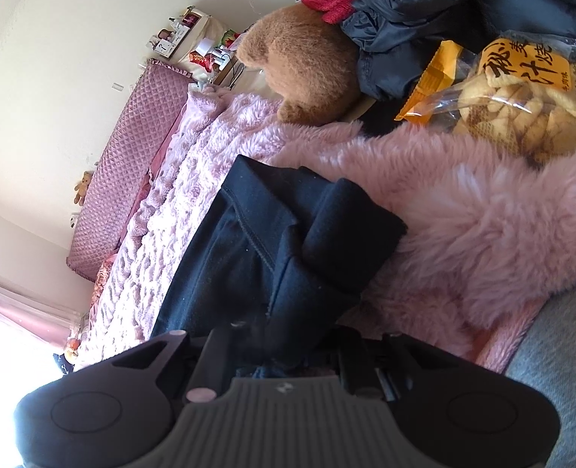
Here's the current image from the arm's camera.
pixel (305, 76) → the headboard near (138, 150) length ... 194 centimeters
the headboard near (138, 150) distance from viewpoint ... 180 centimeters
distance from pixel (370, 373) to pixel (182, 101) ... 206 centimeters
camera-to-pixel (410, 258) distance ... 11 centimeters
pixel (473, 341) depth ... 10 centimeters
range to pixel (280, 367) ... 9 centimeters
